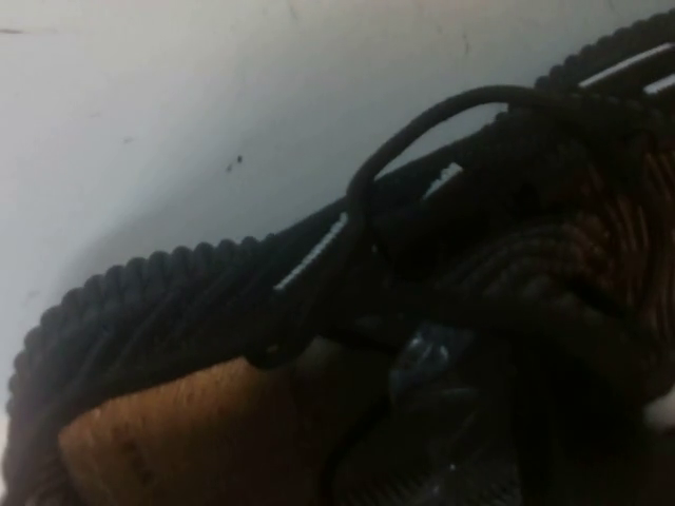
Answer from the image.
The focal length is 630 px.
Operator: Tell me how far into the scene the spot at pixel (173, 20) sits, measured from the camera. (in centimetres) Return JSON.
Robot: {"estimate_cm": 18.2}
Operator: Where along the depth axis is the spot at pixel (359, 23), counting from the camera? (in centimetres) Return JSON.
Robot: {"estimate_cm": 18.4}
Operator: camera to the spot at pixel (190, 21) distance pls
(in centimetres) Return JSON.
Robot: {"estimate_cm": 18.2}
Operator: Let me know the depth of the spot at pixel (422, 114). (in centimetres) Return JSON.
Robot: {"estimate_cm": 18.9}
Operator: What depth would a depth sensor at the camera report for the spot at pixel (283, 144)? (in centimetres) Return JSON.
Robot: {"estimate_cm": 19.0}
